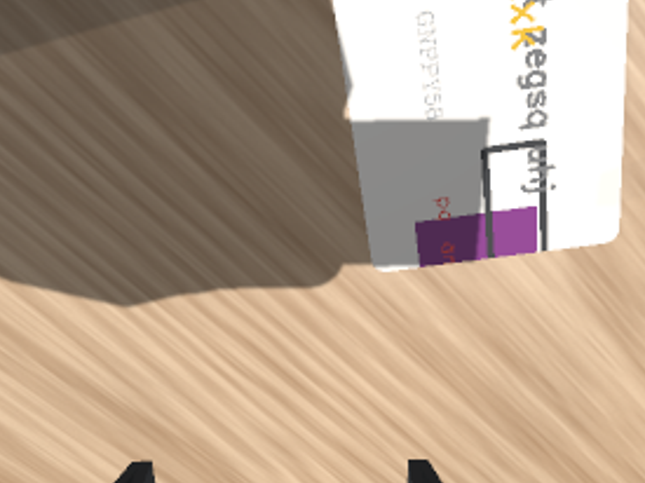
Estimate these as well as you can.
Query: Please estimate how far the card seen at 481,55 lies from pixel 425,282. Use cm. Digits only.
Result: 5.2
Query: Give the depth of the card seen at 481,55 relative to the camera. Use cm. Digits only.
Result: 15.9
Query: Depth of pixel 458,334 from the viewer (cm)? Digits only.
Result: 18.9
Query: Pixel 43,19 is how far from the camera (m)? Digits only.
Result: 0.159
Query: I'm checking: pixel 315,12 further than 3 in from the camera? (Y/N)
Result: Y.
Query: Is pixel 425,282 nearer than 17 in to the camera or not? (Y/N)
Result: Y.
